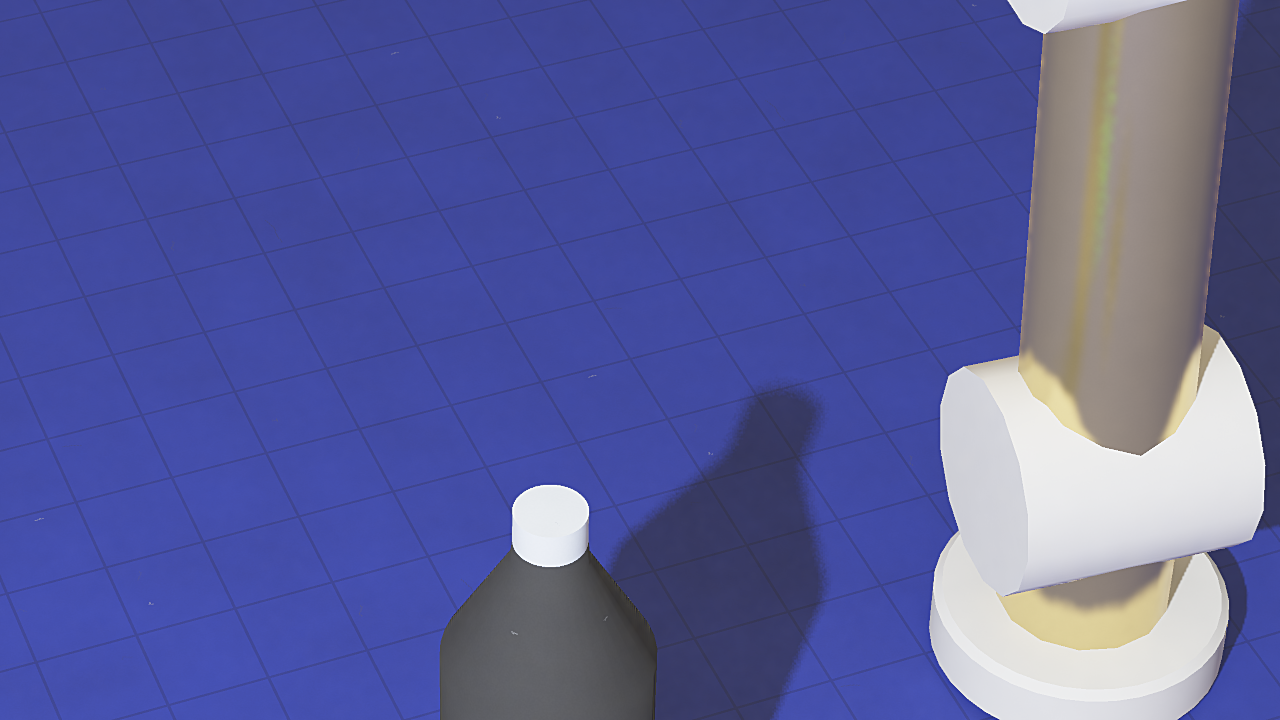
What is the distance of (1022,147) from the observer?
2.253 metres

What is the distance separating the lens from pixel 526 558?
157.1cm

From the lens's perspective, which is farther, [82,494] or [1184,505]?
[82,494]

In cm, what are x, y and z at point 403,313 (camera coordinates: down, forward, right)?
(-2.5, 213.2, -12.5)

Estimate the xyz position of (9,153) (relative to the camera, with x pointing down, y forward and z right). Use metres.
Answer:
(-0.114, 2.225, -0.349)

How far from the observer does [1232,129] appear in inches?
89.37

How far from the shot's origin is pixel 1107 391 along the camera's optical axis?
1806 millimetres

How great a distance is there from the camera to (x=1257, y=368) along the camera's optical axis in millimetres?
2117

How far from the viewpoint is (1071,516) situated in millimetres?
1825

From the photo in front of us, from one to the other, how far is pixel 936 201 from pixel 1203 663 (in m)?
0.397

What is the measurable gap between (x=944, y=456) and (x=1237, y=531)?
0.474 feet

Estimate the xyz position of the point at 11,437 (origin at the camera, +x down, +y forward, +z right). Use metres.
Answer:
(0.040, 2.052, -0.321)

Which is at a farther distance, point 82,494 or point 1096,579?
point 82,494

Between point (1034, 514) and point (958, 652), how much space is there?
12.3 centimetres

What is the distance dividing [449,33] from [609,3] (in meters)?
0.098

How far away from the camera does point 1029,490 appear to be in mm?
1817

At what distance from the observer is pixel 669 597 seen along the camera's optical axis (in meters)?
1.977

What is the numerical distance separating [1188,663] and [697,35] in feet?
1.904

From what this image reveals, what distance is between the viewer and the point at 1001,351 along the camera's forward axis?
212.2cm

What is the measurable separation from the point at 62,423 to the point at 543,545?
563mm
